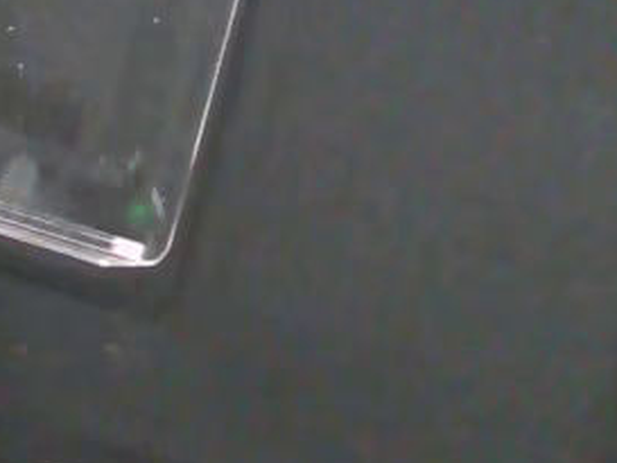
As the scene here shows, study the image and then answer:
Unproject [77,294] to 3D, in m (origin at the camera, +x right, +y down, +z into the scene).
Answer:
(-0.050, 0.014, 0.300)

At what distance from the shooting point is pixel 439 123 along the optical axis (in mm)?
336

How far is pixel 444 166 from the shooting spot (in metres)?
0.33

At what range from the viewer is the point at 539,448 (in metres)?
0.32

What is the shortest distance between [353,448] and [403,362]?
0.02 m

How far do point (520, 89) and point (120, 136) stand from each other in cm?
10.1

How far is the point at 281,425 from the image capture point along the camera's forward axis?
30.5 cm

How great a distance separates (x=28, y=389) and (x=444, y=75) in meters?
0.13

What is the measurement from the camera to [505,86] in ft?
1.13

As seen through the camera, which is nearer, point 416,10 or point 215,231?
point 215,231

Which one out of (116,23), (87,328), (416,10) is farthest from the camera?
(416,10)

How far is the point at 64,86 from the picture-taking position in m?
0.31

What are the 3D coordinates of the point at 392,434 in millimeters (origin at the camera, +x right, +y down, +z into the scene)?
(18, 45, 311)

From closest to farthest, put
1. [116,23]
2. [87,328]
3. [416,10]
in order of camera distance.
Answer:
[87,328] < [116,23] < [416,10]

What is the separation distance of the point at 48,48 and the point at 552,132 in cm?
12.4

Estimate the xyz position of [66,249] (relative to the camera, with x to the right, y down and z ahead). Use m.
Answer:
(-0.053, 0.004, 0.302)

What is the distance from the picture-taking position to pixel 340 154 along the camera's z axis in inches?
12.85

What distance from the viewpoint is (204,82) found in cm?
32.2

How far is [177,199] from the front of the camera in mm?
312

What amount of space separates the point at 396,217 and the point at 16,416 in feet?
0.33

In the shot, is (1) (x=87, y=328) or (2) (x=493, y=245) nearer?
(1) (x=87, y=328)

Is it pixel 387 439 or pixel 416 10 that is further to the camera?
pixel 416 10

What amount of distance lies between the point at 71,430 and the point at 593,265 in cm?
13.0
